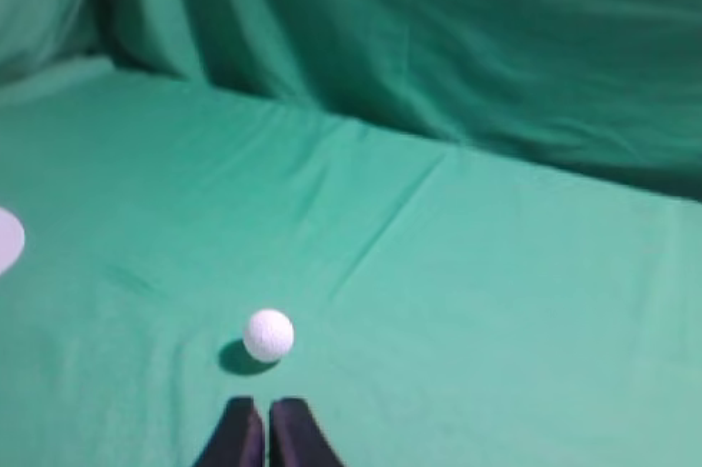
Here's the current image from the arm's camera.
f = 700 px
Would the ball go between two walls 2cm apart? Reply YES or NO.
NO
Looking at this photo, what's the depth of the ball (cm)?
53.7
